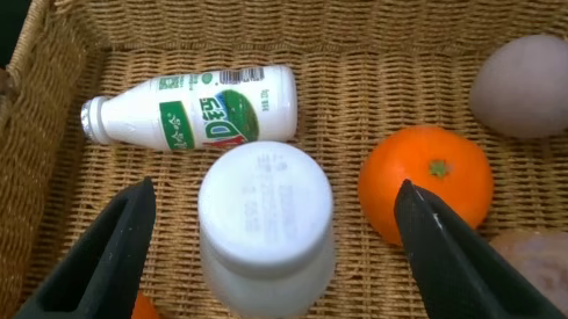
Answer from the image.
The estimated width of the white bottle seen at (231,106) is 4.8 centimeters.
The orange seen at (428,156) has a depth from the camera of 21.3 centimeters.
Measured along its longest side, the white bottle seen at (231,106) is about 14.6 centimeters.
